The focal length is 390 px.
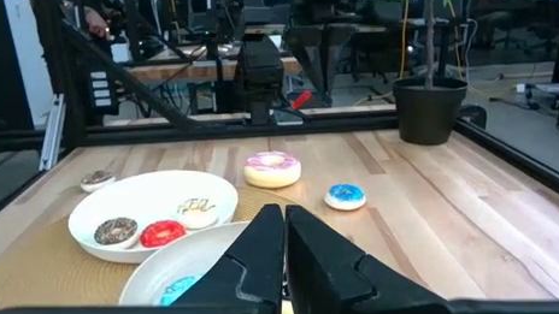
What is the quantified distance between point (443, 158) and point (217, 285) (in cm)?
62.4

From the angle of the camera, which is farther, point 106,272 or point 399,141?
point 399,141

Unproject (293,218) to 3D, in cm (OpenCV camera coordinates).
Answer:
(0.3, 1.5, 9.5)

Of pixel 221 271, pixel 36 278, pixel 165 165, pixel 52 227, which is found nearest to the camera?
pixel 221 271

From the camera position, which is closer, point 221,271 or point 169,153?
point 221,271

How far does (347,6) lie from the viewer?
17.67 inches

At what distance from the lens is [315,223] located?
9.2 cm

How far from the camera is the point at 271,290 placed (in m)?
0.06

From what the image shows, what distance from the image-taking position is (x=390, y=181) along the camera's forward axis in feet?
1.83

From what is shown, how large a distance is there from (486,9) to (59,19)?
483.9 cm

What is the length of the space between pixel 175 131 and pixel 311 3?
41.7 centimetres

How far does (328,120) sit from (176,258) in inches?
19.84

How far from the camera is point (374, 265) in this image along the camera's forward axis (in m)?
0.07

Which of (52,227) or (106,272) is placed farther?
(52,227)

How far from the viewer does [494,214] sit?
0.46m

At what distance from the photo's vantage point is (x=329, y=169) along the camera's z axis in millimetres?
602

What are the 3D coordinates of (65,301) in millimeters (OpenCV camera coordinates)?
(-187, 126, 327)

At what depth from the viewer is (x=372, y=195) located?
1.692ft

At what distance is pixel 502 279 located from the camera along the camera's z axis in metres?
0.36

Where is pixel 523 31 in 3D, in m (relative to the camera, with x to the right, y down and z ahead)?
(2.674, -1.377, 4.492)

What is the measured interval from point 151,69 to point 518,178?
147.6 cm

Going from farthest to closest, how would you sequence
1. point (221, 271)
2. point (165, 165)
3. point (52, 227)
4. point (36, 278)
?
point (165, 165) > point (52, 227) > point (36, 278) > point (221, 271)

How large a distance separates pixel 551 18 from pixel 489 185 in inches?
195.14
